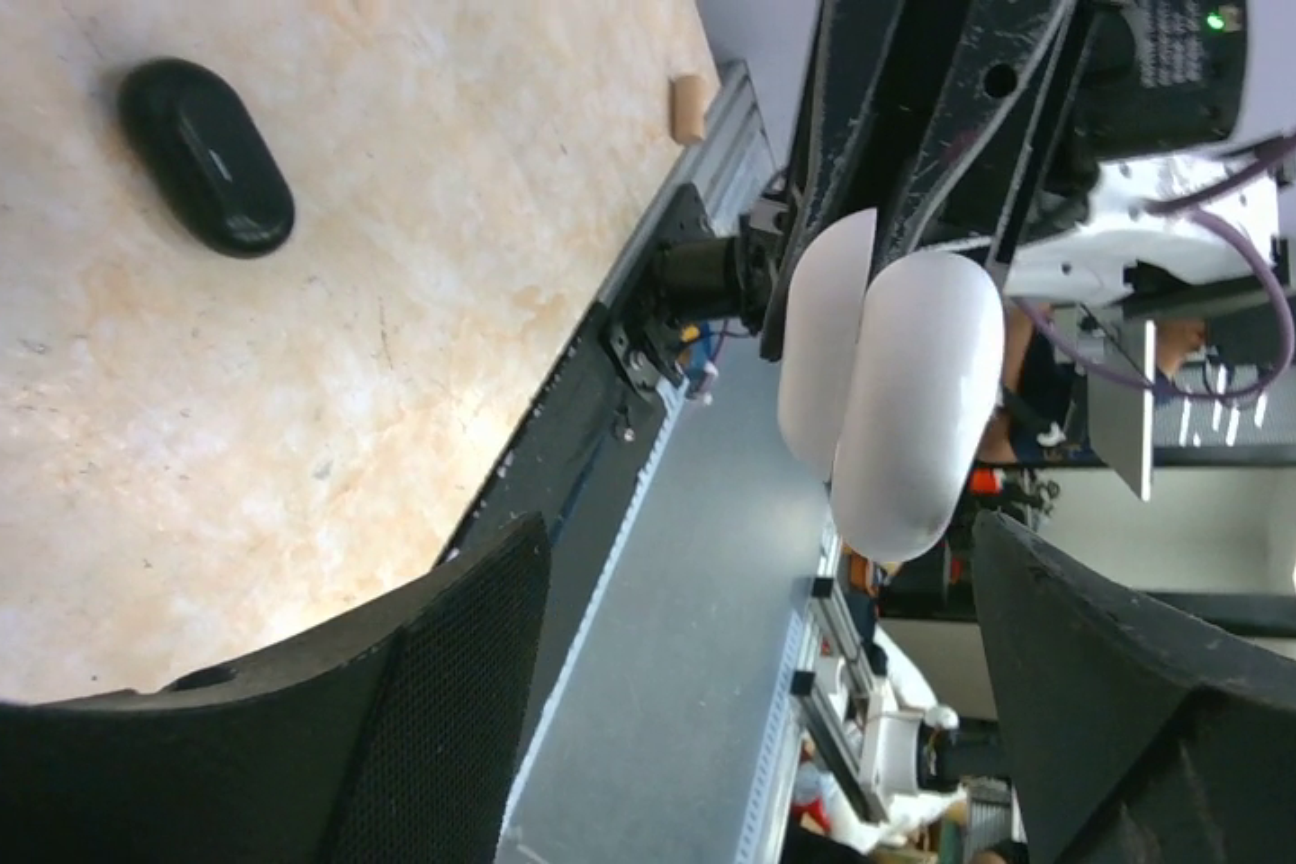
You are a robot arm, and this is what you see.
> What's the black oval case's width? Say it as you would aloud.
Four centimetres.
> In this picture, how far from the camera is the black oval case? Say it as you would aloud.
Twenty-five centimetres.
